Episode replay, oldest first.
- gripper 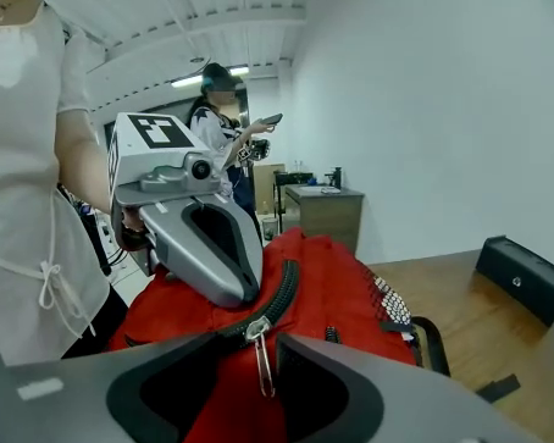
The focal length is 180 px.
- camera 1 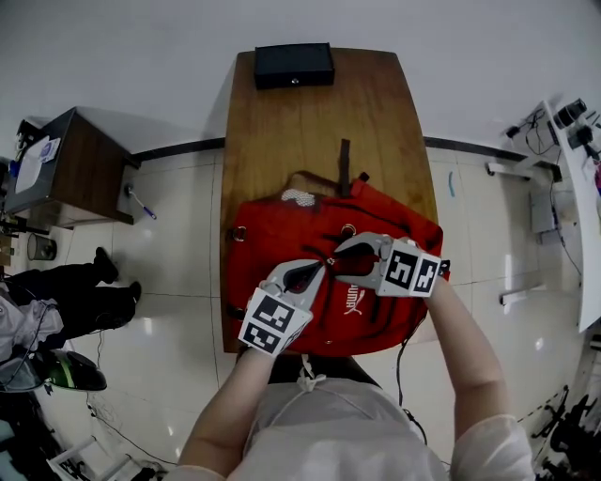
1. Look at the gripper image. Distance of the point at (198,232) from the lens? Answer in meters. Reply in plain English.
The scene depth at the point at (198,232) is 0.12 m.
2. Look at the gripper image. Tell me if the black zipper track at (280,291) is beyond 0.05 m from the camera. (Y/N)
Y.
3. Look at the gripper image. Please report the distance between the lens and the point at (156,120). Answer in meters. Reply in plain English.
The camera is separated from the point at (156,120) by 0.15 m.
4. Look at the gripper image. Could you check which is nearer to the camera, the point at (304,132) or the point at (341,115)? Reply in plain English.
In the depth comparison of the point at (304,132) and the point at (341,115), the closer one is the point at (341,115).
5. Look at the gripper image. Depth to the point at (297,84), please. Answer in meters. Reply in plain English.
Looking through the camera, the point at (297,84) is about 2.52 m away.
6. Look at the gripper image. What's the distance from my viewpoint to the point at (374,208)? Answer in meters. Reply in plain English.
The range from the camera to the point at (374,208) is 1.18 m.
